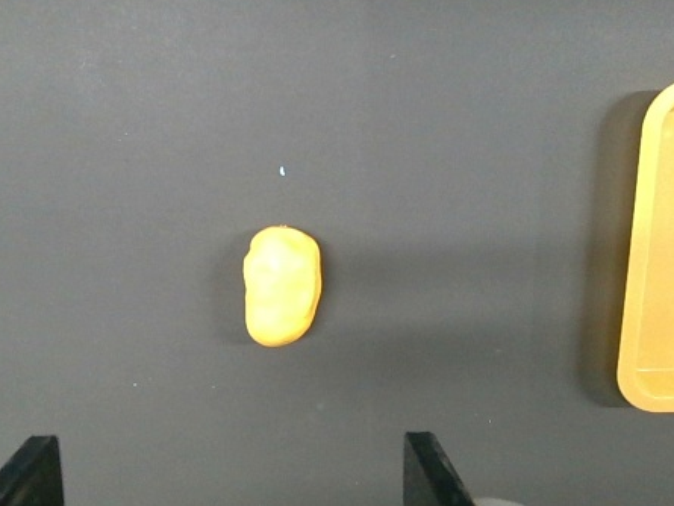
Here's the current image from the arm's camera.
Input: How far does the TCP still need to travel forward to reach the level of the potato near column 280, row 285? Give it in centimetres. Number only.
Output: 26.0
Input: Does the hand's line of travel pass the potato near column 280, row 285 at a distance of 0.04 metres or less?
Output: yes
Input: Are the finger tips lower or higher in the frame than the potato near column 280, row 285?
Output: lower
